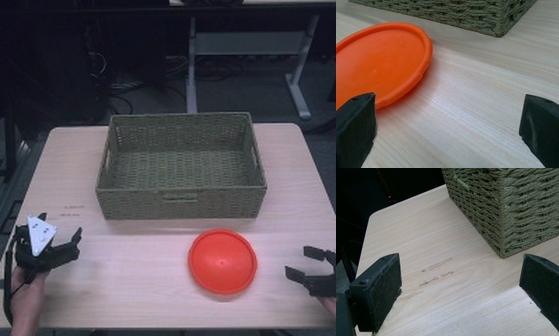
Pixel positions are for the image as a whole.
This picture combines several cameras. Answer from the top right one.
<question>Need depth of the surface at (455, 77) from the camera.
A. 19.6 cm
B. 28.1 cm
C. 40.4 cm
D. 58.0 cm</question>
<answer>A.</answer>
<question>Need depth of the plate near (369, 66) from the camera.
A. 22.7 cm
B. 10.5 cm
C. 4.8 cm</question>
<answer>A.</answer>
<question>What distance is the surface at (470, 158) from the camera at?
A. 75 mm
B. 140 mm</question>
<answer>B.</answer>
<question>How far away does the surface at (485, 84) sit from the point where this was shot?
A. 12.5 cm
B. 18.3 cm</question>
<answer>B.</answer>
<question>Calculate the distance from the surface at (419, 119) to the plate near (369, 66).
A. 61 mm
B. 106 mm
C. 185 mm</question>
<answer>B.</answer>
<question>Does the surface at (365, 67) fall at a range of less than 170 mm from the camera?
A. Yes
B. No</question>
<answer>B.</answer>
